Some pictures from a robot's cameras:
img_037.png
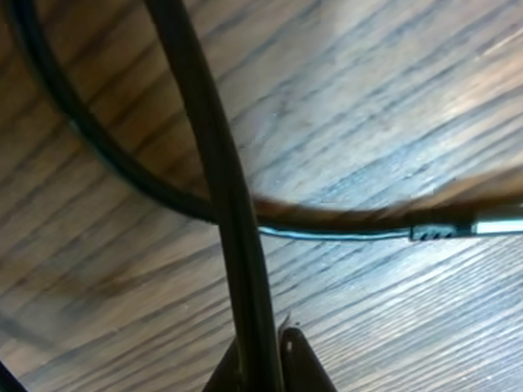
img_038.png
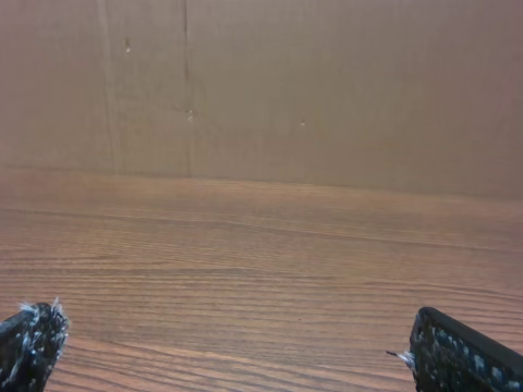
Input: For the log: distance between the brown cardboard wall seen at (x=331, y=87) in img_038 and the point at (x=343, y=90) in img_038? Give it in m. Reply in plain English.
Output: It comes to 0.020 m.
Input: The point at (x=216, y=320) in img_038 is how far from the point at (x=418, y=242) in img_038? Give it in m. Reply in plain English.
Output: The distance is about 0.294 m.
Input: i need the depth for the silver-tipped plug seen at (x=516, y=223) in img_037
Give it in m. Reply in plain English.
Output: That's 0.120 m.
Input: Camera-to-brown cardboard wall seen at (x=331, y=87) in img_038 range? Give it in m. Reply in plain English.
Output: Its depth is about 0.567 m.
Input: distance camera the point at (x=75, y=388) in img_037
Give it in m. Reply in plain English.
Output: Looks like 0.144 m.
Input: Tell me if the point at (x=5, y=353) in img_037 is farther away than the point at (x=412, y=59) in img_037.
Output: Yes.
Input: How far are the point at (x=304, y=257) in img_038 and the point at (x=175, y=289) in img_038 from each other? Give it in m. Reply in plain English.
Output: 0.159 m or so.
